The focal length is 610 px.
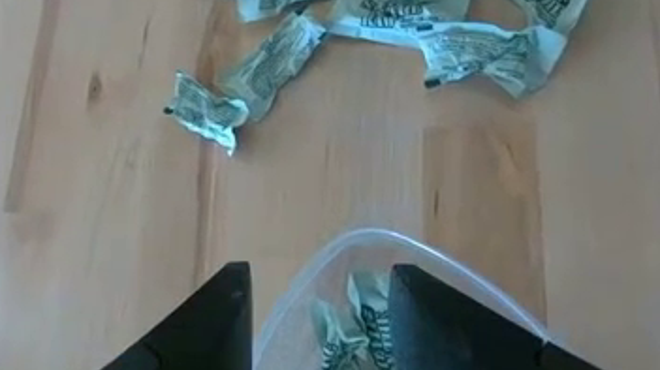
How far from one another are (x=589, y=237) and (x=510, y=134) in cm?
4.9

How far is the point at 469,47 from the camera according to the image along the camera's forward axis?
9.84 inches

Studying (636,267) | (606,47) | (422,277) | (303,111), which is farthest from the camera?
(303,111)

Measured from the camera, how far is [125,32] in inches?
12.50

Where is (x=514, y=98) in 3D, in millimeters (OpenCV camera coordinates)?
(73, -35, 251)

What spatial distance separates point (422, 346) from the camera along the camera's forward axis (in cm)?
9.0

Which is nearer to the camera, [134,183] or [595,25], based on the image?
[595,25]

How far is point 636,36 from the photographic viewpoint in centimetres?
24.6

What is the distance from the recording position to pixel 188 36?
305 mm

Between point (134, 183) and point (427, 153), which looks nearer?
point (427, 153)

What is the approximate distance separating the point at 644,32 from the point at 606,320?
0.364 ft

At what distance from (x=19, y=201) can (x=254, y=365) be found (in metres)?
0.16

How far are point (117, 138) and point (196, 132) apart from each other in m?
0.04

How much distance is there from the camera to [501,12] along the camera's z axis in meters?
0.26

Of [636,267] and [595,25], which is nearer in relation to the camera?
[636,267]

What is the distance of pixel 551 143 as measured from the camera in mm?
243

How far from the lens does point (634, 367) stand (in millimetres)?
215

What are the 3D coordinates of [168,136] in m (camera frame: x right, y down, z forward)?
(-0.079, -0.024, 0.291)

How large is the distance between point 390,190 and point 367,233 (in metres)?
0.02

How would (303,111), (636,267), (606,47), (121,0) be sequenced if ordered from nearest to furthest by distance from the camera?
(636,267), (606,47), (303,111), (121,0)

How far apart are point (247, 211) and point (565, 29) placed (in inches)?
5.85

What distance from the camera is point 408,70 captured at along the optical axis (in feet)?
0.88

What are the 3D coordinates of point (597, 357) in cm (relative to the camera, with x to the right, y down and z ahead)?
(9.0, 5.9, 21.8)
